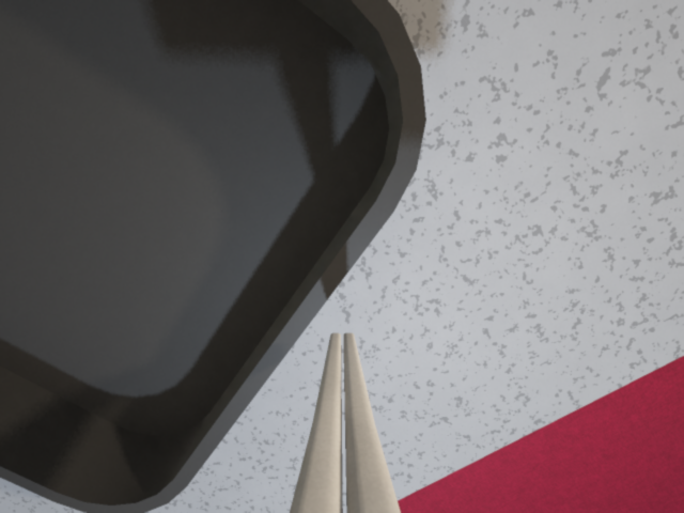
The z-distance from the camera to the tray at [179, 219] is 0.172 m.
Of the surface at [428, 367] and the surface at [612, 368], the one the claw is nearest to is the surface at [428, 367].
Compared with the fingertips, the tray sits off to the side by 0.084 m left.
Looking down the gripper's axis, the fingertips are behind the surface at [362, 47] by 0.050 m.
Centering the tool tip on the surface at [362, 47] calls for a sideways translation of 0.009 m right.
